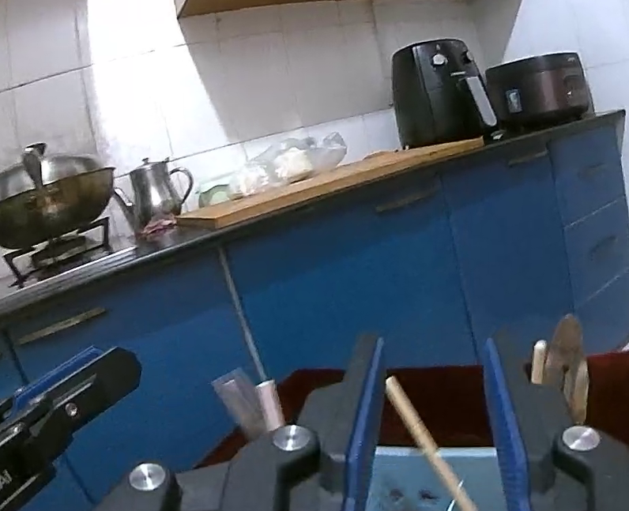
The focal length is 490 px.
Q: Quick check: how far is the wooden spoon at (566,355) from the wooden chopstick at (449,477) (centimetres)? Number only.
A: 8.4
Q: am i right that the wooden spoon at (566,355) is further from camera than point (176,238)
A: No
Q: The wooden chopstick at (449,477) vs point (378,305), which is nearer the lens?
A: wooden chopstick at (449,477)
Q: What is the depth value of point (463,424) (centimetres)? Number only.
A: 41.4
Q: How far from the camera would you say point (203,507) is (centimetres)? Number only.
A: 7.7
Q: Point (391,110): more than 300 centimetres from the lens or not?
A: No
